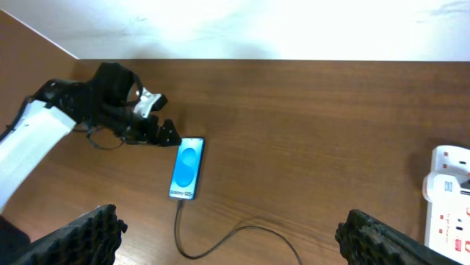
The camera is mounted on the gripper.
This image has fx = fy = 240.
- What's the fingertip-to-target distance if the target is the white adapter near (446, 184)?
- About 43.8 centimeters.
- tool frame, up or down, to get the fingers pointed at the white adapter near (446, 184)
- Down.
